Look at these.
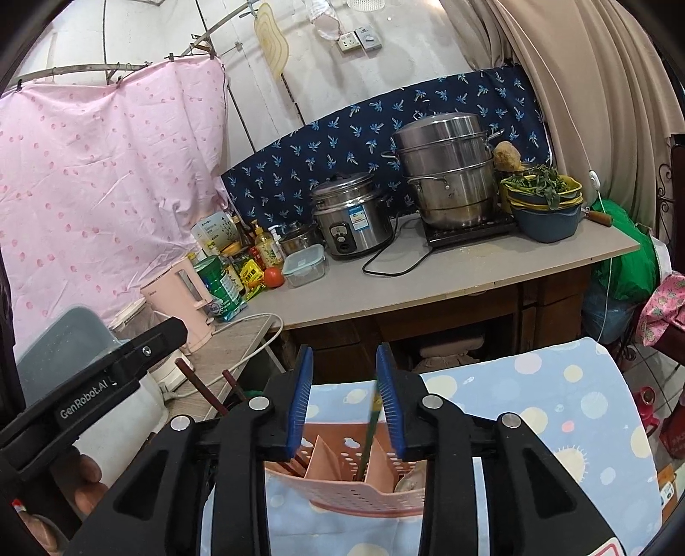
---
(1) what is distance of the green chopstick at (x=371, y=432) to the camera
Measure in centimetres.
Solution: 21.5cm.
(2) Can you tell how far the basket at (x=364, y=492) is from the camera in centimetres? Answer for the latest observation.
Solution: 18.5cm.
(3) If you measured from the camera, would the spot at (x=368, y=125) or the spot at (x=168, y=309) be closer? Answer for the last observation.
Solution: The spot at (x=168, y=309).
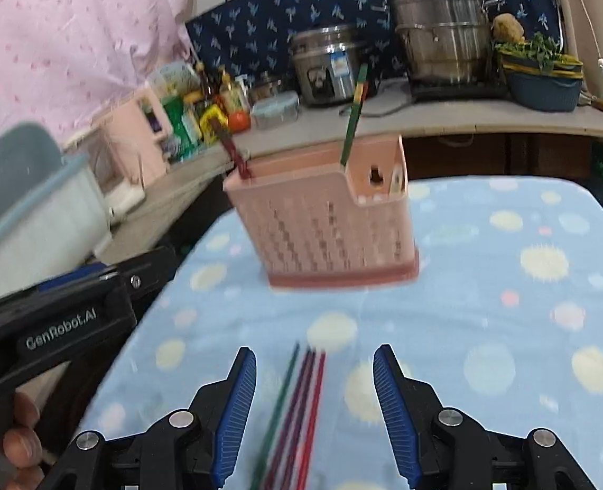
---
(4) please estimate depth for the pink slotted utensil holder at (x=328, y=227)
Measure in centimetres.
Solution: 32.7cm.
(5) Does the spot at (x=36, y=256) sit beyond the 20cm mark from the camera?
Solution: Yes.
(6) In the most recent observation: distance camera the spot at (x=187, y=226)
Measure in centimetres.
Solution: 78.6cm.
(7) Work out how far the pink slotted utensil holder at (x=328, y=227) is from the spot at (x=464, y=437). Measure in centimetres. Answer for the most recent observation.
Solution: 27.3cm.
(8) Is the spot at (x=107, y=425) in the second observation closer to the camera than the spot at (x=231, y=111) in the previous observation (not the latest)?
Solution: Yes.
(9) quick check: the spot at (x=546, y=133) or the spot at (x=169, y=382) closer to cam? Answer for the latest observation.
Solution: The spot at (x=169, y=382).
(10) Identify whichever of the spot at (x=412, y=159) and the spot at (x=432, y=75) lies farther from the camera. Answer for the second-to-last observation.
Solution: The spot at (x=432, y=75).
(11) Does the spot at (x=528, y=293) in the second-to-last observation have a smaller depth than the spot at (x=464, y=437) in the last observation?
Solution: No.
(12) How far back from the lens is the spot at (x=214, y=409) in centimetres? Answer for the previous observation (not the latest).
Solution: 43.9cm.
